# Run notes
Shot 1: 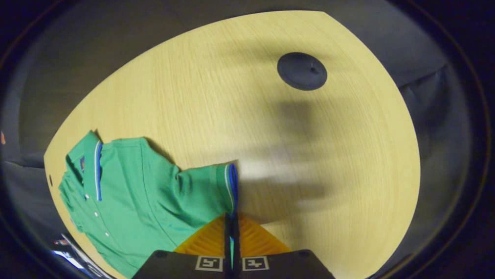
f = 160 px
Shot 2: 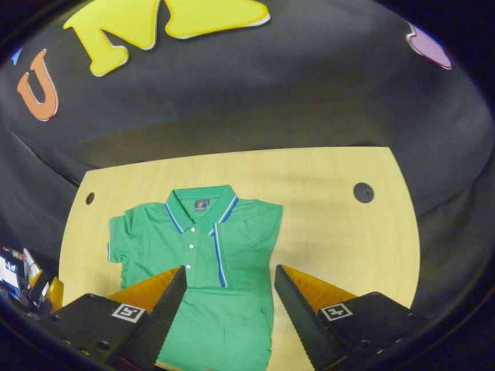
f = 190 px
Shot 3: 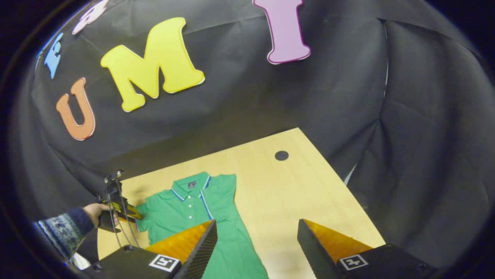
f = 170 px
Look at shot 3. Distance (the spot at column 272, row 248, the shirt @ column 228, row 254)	122 mm
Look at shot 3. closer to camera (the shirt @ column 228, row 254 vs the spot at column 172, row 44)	the shirt @ column 228, row 254
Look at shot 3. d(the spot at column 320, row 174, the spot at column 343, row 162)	388 mm
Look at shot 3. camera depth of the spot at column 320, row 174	512 mm
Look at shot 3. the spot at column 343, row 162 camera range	787 mm
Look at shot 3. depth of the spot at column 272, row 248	339 mm
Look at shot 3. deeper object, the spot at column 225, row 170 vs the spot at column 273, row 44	the spot at column 225, row 170
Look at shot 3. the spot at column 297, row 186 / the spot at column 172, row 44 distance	655 mm
